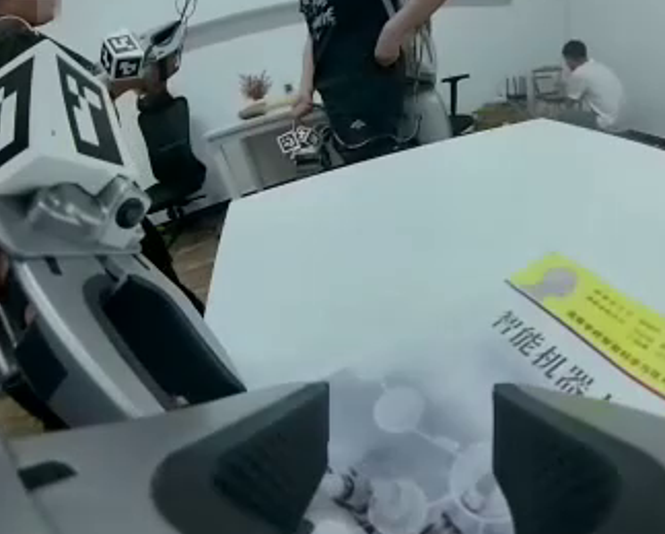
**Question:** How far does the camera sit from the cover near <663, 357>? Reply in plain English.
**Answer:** The camera depth at the cover near <663, 357> is 0.092 m.

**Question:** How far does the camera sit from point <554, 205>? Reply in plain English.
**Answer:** The camera depth at point <554, 205> is 0.246 m.

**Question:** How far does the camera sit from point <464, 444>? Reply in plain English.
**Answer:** The camera depth at point <464, 444> is 0.109 m.

